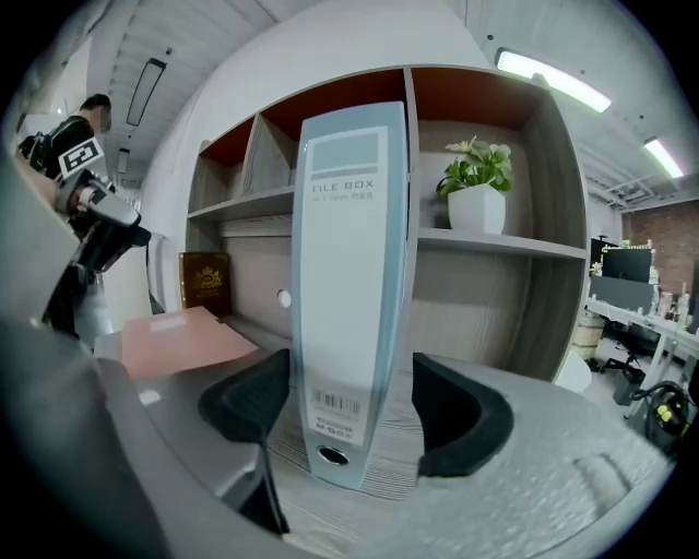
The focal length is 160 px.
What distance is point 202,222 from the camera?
417mm

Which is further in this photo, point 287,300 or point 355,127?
point 287,300

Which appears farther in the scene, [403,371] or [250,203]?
[403,371]

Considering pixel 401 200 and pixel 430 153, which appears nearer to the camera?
pixel 401 200

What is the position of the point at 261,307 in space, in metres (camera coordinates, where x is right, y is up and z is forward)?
(-0.264, -0.096, 0.458)

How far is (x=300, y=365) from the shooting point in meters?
0.083

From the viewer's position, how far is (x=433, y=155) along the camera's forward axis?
0.262 m

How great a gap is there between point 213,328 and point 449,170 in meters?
0.538

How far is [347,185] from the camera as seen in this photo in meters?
0.070

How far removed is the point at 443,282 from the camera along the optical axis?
28.5cm

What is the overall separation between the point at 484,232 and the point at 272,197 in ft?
1.037

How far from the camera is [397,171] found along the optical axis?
0.066 m

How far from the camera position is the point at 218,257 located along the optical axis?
0.453 m

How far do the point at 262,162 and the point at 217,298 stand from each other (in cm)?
44.2

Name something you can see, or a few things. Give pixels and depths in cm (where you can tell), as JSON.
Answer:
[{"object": "file box", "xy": [350, 218], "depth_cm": 7.1}, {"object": "back panel", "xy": [253, 271], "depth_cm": 45.4}, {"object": "pink folder", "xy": [180, 339]}, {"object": "potted plant", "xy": [478, 190], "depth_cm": 16.3}]

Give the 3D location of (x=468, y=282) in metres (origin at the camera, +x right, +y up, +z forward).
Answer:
(0.222, -0.012, 0.269)

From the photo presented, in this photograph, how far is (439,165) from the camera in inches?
10.28

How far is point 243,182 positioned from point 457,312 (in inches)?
19.08
